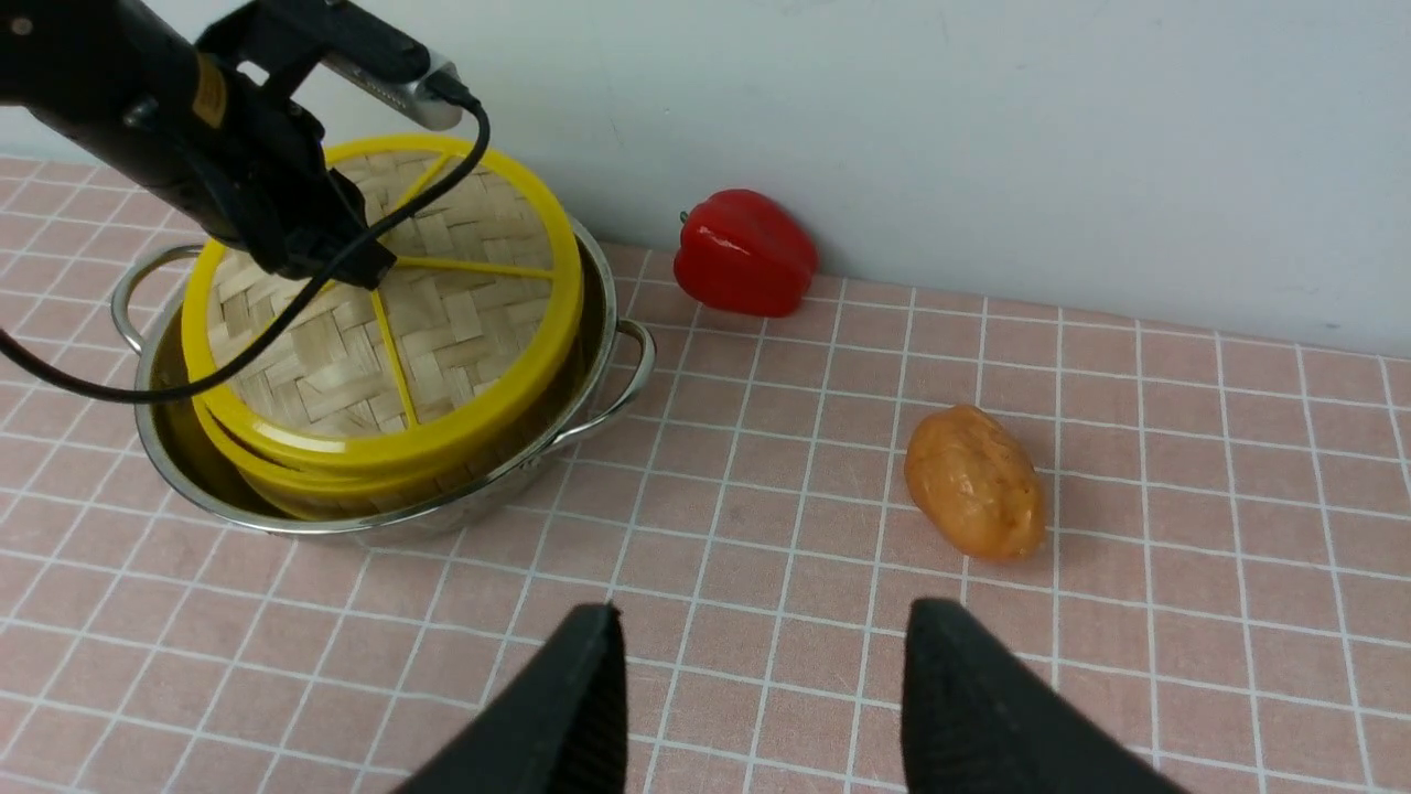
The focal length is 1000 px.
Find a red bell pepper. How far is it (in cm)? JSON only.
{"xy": [746, 257], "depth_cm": 63.9}
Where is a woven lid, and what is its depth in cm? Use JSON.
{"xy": [409, 365], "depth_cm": 55.1}
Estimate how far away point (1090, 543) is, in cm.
56.2
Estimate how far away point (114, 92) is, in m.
0.36
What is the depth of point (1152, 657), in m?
0.52
